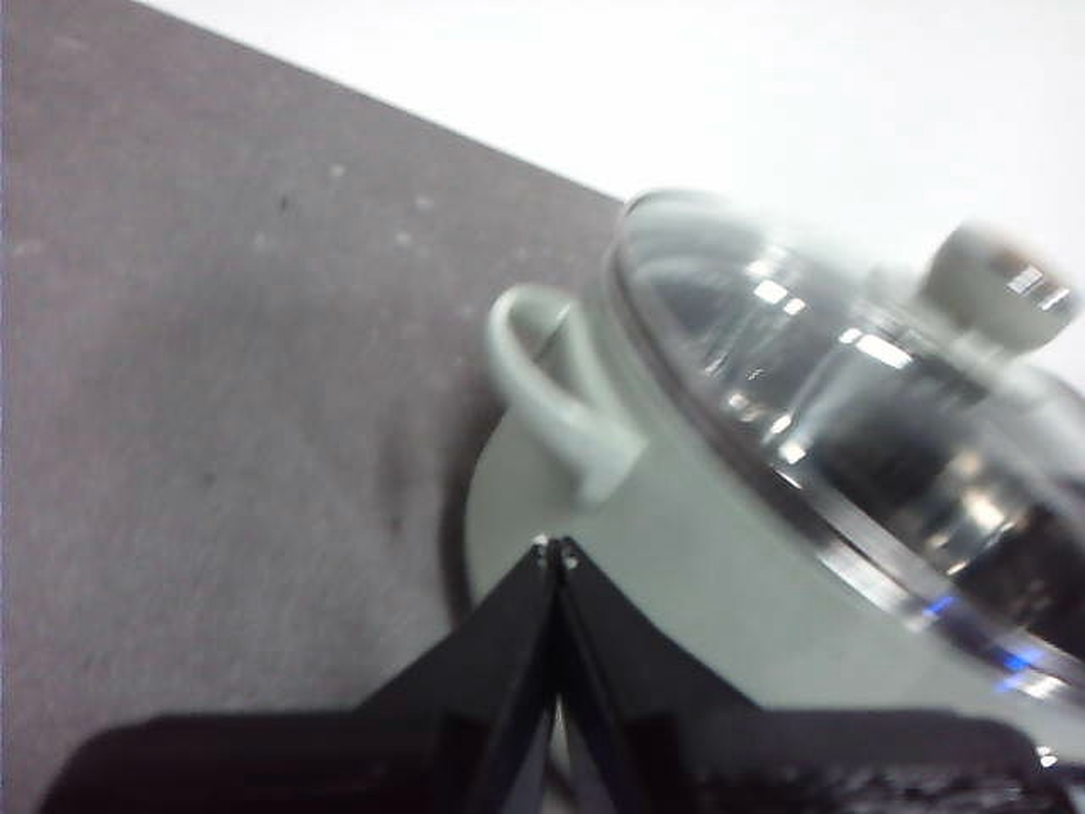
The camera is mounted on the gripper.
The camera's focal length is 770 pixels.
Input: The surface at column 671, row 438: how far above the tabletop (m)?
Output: 0.129
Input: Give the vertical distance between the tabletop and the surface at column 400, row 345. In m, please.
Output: 0.000
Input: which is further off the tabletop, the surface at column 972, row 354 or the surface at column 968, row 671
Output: surface at column 972, row 354
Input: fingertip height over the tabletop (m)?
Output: 0.138
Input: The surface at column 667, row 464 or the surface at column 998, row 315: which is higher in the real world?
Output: surface at column 998, row 315
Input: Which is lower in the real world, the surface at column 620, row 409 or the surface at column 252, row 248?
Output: surface at column 252, row 248
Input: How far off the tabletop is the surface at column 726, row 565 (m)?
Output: 0.114
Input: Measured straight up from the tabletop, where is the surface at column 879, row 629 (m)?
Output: 0.126
